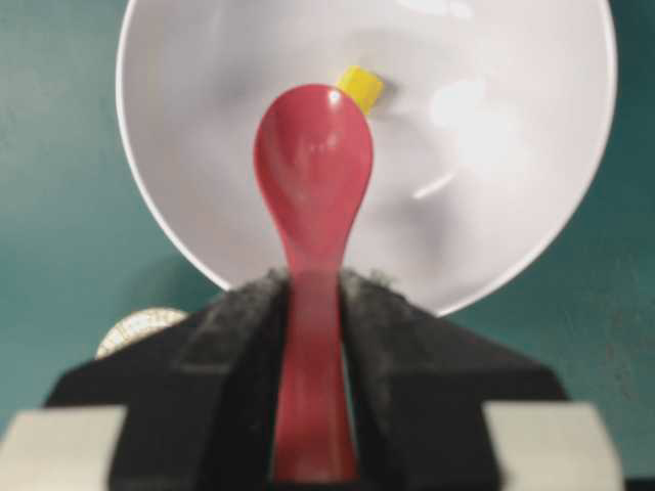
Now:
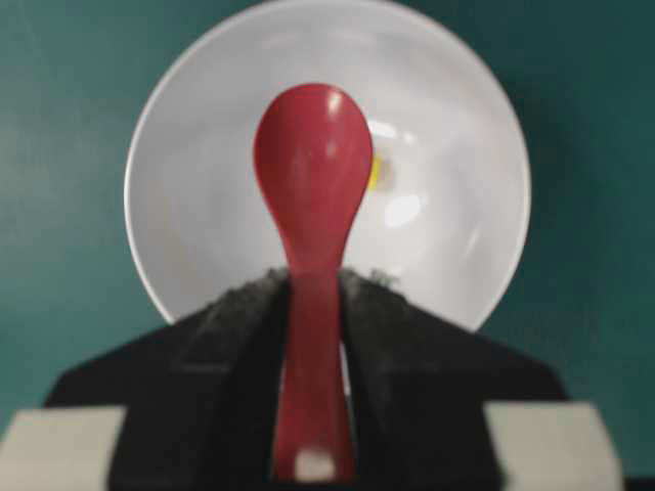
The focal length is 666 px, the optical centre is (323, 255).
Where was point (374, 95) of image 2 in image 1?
out of view
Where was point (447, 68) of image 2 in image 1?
out of view
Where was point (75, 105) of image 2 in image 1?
out of view
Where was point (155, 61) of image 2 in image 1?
out of view
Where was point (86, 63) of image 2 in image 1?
out of view
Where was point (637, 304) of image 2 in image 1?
out of view
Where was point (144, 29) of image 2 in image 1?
out of view
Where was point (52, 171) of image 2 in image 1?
[52, 48]
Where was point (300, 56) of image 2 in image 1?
out of view
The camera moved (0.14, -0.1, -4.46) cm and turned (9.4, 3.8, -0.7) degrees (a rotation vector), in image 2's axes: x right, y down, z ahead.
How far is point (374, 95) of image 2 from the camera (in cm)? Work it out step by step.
Same point in image 1: out of view, so can't triangulate
Depth by eye ≈ 28.0 cm
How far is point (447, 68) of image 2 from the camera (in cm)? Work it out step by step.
Same point in image 1: out of view, so can't triangulate
Depth by eye ≈ 24.7 cm
